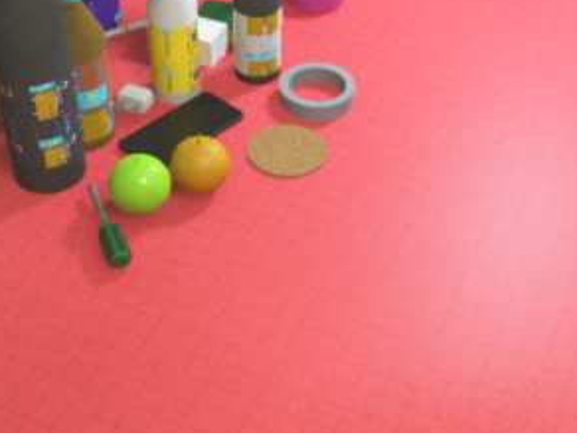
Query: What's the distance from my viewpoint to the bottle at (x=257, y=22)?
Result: 1.36 m.
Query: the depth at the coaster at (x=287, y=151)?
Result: 1.32 m.
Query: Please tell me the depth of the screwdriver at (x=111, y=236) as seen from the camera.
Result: 1.17 m.
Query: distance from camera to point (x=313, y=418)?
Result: 1.03 m.
